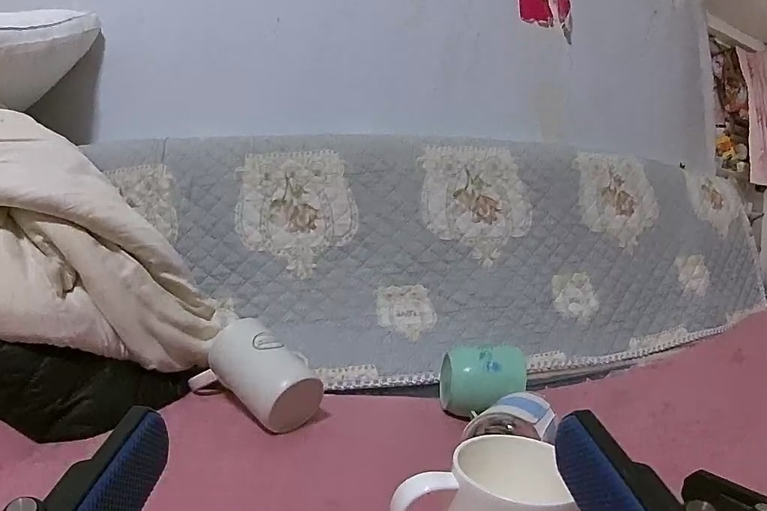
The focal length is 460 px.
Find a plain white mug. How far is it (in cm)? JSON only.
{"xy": [267, 374], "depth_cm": 44.5}
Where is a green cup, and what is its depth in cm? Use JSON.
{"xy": [484, 370], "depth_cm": 50.6}
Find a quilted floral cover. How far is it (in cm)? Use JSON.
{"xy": [436, 243], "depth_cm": 71.9}
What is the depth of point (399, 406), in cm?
54.2
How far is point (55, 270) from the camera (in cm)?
41.1
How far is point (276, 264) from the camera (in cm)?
70.5
